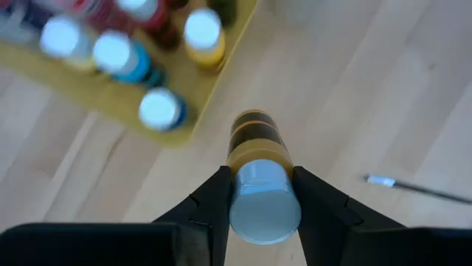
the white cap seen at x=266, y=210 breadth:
2.4 cm
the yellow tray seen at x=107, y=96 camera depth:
27.5 cm
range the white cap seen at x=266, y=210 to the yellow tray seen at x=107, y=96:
25.8 cm
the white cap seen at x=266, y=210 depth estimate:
8.7 cm
